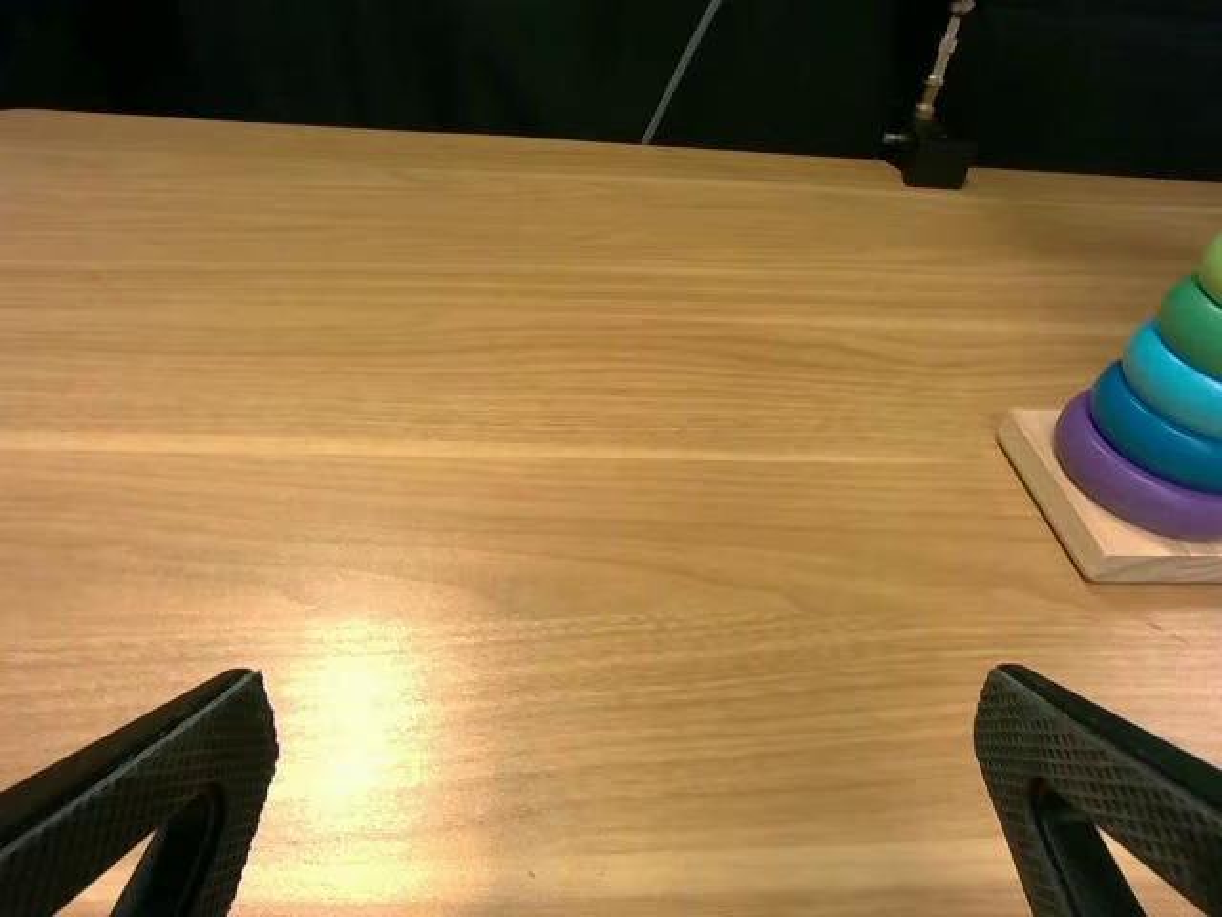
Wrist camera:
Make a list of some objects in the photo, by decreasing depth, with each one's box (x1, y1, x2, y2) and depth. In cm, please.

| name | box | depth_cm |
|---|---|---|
| black clamp mount | [884, 0, 976, 189] | 54.6 |
| colorful ring stacking toy | [1054, 392, 1222, 541] | 27.1 |
| colorful ring stacking toy | [1090, 363, 1222, 493] | 26.6 |
| colorful ring stacking toy | [1123, 321, 1222, 439] | 25.0 |

